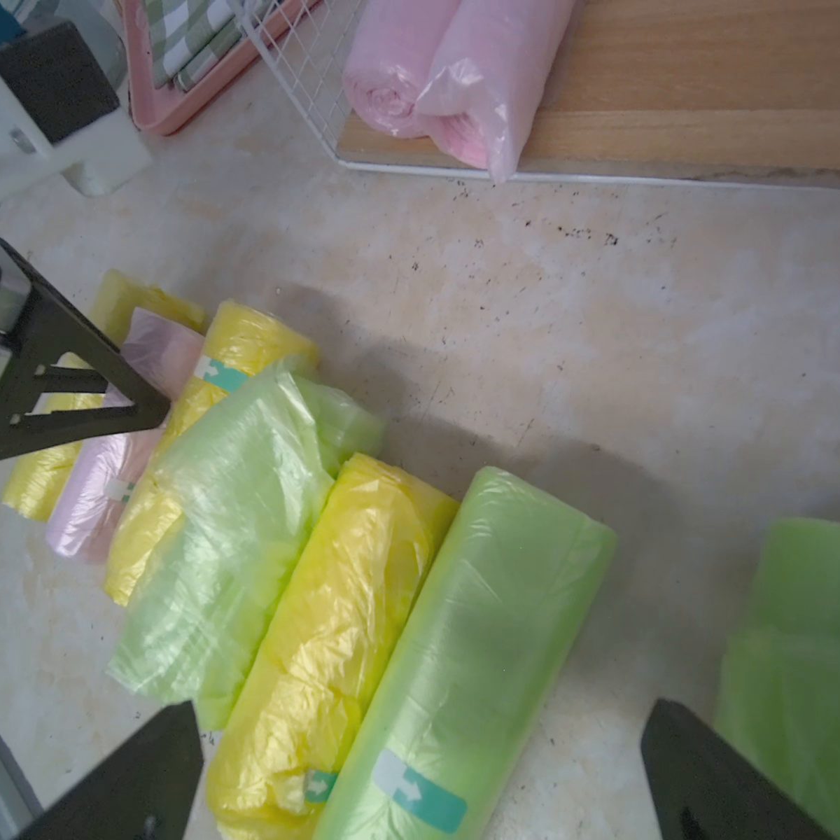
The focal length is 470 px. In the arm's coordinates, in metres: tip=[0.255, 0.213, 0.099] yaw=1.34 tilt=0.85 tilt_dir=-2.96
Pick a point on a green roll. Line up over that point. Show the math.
Green roll: at (474, 638)
Spot straight below the gripper: (496, 682)
Gap right in the picture ≈ -0.006 m
Gap up in the picture ≈ 0.011 m
Picture right, in the arm's axes = (cos(yaw), sin(yaw)) = (cos(1.34), sin(1.34)) = (0.229, 0.973)
Picture up, in the arm's axes = (-sin(yaw), cos(yaw)) = (-0.973, 0.229)
Move = gap right × picture right + gap up × picture up = -0.006 × (0.229, 0.973) + 0.011 × (-0.973, 0.229) = (-0.012, -0.003) m
Target = tip + move = (0.255, 0.213) + (-0.012, -0.003) = (0.243, 0.210) m
Distance to move = √((-0.012)² + (-0.003)²) = 0.012 m
Lined up to begin with (within 0.02 m)? 0.012 < 0.02, so yes
